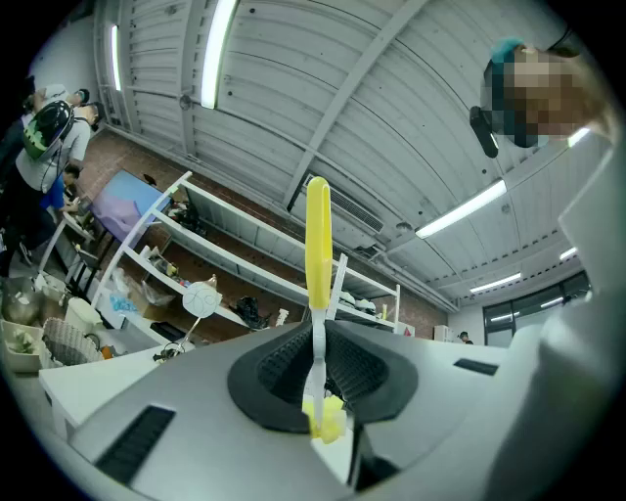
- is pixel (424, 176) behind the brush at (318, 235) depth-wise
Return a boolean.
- True
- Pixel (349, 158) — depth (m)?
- Around 1.632 m.
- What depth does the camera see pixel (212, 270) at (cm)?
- Around 161.7 cm.
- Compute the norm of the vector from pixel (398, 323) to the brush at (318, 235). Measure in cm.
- Around 226.4 cm.
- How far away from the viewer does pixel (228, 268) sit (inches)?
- Around 64.0 in.
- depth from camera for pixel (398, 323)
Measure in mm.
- Around 1756 mm.
